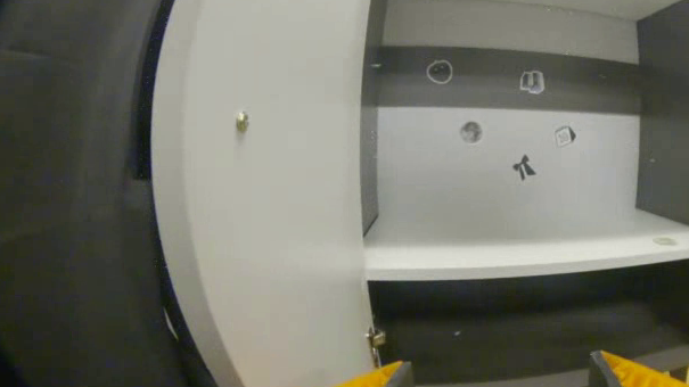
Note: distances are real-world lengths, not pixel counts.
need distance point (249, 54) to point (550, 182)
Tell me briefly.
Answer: roughly 551 mm
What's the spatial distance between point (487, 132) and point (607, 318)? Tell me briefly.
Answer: Looks like 404 mm.
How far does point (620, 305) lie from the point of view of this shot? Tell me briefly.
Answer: Depth: 457 mm.
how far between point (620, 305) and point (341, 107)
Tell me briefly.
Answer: Close to 573 mm.
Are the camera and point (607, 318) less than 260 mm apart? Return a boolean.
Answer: False
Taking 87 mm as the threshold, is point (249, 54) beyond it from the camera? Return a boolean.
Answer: True
